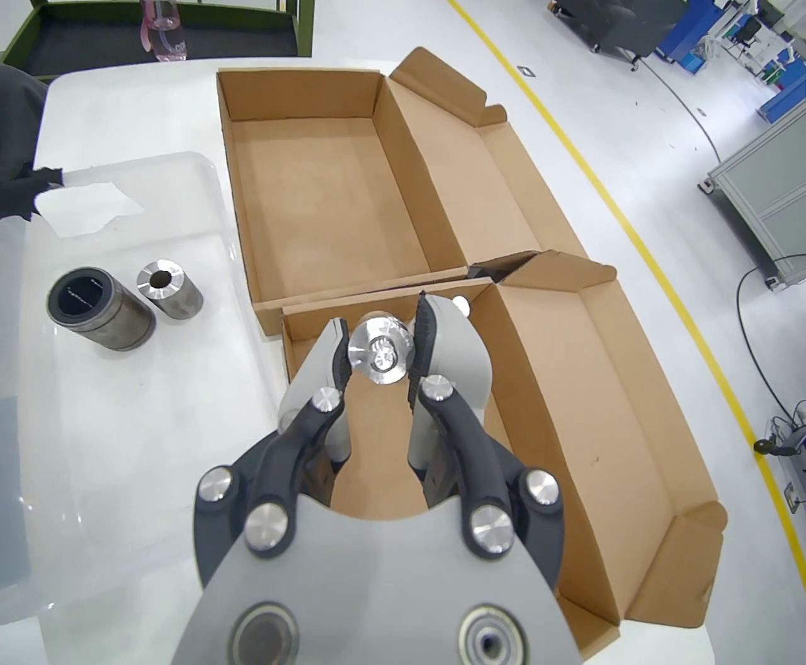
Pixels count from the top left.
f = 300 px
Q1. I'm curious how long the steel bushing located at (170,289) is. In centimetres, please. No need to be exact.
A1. 6 centimetres

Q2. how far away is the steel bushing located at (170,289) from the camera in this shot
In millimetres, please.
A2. 259 millimetres

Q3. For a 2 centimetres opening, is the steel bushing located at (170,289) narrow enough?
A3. no

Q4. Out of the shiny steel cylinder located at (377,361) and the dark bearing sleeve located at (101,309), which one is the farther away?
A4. the dark bearing sleeve

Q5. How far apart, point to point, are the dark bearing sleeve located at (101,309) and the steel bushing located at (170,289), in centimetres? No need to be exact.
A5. 5 centimetres

